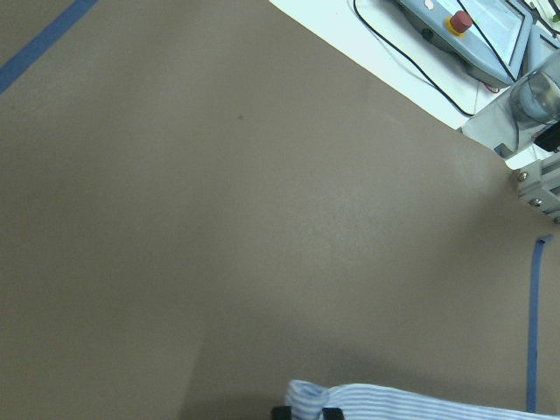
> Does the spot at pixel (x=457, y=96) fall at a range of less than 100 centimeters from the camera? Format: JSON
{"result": true}
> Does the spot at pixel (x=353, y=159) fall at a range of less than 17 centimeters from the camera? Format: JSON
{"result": false}
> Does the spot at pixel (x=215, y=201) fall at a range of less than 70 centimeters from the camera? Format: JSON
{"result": true}
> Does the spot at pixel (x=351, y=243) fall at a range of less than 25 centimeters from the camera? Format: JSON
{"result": false}
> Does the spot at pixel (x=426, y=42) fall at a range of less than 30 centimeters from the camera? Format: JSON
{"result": false}
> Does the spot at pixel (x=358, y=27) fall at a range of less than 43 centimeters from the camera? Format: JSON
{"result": false}
